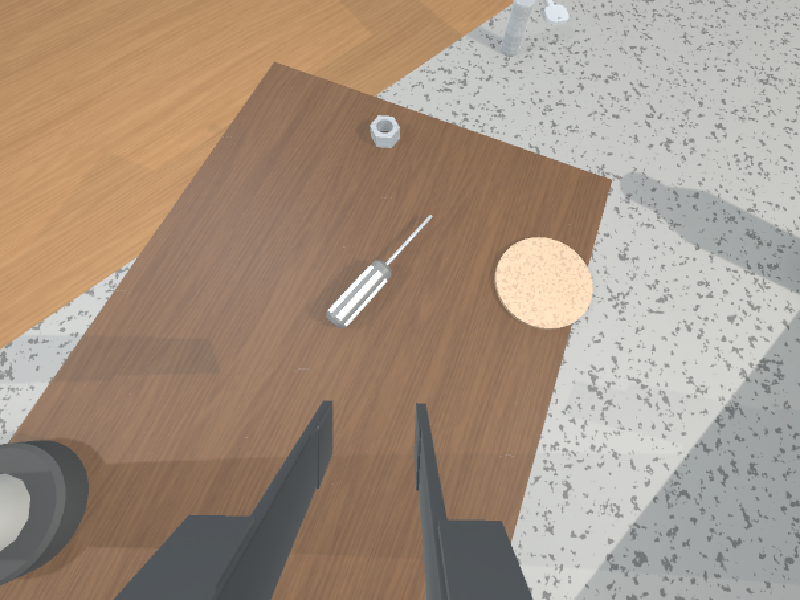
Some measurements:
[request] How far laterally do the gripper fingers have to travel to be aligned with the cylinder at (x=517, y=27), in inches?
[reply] Right 5.2 in
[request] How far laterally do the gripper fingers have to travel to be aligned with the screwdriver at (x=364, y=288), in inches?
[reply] Left 0.7 in
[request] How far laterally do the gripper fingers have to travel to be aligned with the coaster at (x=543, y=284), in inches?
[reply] Right 5.4 in
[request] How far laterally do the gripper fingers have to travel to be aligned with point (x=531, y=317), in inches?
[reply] Right 4.9 in
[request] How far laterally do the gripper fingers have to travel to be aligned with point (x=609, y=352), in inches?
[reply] Right 7.5 in
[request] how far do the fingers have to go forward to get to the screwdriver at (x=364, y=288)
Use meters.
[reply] About 0.135 m
